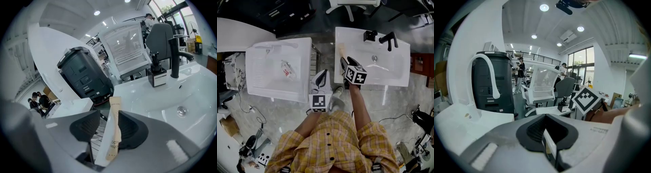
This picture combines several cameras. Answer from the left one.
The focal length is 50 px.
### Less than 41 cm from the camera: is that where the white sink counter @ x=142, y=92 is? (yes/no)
yes

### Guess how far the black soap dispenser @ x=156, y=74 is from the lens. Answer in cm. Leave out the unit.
15.0

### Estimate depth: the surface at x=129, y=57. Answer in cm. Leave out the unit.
49.8

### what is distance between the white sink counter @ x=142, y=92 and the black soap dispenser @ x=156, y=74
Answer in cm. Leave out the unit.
9.2

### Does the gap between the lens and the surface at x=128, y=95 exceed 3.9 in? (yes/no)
yes

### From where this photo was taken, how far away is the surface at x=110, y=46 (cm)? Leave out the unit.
42.1

